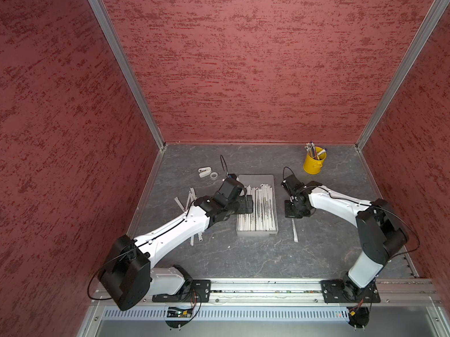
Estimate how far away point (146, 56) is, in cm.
87.4
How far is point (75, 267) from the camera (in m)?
0.666
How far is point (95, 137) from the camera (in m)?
0.744
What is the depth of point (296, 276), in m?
0.791
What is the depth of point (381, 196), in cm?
107.8
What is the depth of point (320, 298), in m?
0.747
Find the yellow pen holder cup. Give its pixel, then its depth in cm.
(311, 166), 105.1 cm
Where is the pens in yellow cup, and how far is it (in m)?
(309, 147), 0.977 m
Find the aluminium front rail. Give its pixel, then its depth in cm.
(415, 291), 77.5 cm
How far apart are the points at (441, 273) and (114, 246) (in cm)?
103.3
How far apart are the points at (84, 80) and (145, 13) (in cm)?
32.8
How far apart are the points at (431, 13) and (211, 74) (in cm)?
85.8
